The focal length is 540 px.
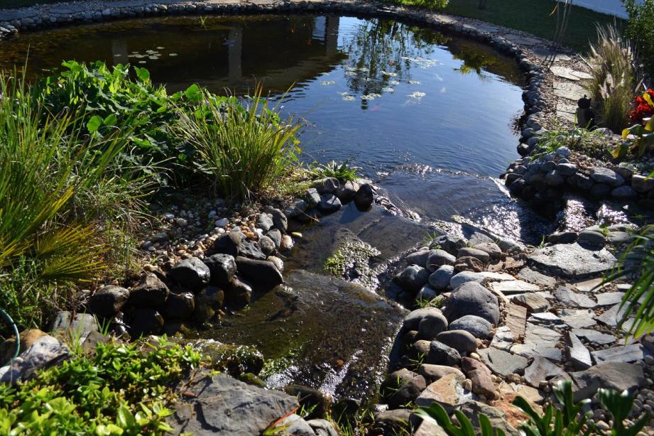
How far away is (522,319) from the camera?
3376 mm

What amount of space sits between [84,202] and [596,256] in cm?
360

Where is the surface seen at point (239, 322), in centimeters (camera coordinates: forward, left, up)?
(354, 57, -68)

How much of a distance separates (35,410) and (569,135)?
20.1 feet

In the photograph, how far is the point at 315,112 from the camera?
288 inches

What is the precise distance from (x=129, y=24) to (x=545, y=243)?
985cm

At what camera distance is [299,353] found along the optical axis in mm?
3290

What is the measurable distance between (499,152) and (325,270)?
3.65 metres

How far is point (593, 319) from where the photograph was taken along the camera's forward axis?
322 cm

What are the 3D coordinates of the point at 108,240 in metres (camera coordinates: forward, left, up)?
(3.43, 1.39, -0.14)

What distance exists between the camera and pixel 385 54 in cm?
1057

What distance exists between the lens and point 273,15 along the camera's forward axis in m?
12.9

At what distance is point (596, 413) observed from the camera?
242 cm

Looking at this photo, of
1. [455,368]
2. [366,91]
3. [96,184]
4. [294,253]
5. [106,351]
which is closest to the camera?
[106,351]

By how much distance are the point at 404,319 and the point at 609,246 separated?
1.80 m

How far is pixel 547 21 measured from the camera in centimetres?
1375

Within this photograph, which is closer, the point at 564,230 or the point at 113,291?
the point at 113,291

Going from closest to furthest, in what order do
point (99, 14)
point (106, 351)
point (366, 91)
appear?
1. point (106, 351)
2. point (366, 91)
3. point (99, 14)

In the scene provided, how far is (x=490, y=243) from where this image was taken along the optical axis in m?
4.53

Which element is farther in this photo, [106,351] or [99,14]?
[99,14]

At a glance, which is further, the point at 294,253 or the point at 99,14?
the point at 99,14

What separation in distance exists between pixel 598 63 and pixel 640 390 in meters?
6.69

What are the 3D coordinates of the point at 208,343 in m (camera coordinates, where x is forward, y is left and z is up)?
(3.19, 0.70, -0.74)
